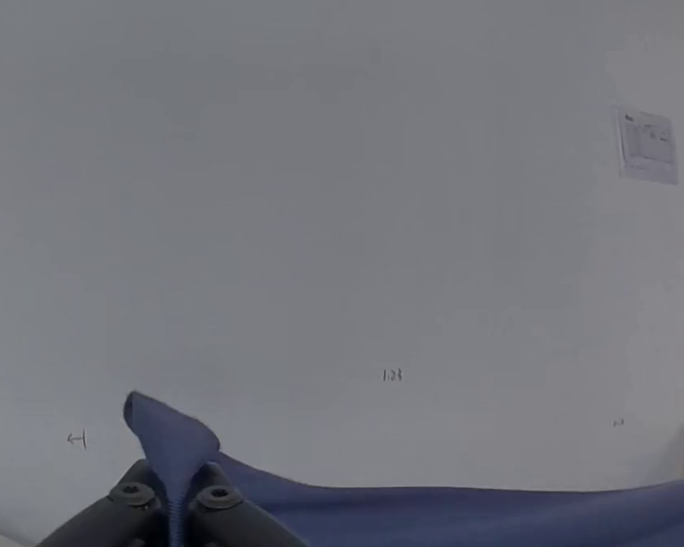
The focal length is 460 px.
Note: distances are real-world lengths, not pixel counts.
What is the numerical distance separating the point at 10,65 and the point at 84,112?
24.7 cm

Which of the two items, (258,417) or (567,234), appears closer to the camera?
(258,417)

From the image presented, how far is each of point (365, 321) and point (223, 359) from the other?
0.286 metres

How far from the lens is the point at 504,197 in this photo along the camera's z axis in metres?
0.945

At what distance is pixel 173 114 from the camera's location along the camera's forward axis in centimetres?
84.1

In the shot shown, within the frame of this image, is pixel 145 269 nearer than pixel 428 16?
Yes

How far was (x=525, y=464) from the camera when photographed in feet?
3.201

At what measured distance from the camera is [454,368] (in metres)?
0.939

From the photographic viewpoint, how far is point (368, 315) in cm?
91.0

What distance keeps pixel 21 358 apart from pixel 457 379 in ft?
3.051

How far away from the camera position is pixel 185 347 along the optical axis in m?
0.861

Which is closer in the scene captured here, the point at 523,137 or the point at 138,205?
the point at 138,205

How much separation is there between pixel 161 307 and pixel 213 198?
0.789 feet

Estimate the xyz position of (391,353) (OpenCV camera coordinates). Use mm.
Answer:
(103, 155, 919)

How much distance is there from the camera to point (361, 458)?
3.008ft

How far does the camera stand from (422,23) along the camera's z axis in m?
0.909

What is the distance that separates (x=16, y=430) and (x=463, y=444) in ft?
3.246

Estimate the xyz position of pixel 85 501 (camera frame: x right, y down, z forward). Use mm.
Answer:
(-535, 528, 837)

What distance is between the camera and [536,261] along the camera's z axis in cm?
96.0

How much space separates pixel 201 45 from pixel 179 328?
58.5 cm

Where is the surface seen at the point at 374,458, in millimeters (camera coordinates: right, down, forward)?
(85, 376, 921)
